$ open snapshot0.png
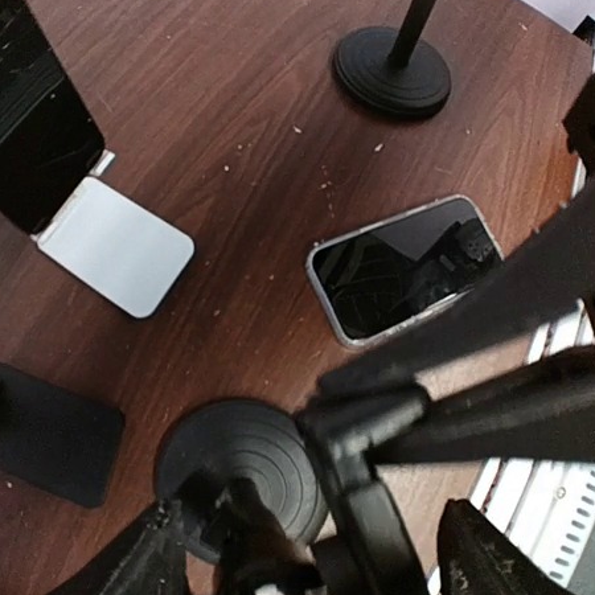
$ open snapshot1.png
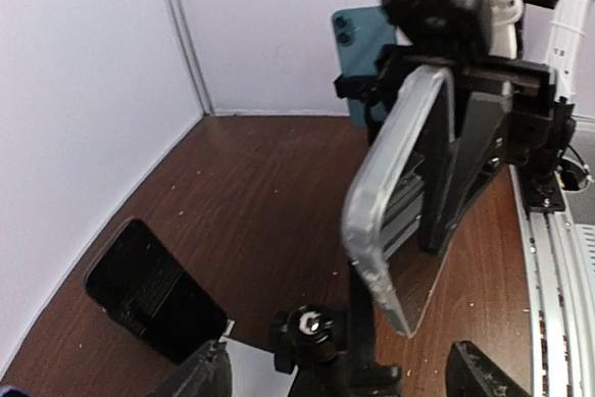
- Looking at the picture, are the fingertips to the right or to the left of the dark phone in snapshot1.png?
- Right.
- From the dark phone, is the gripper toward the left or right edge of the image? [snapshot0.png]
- Left.
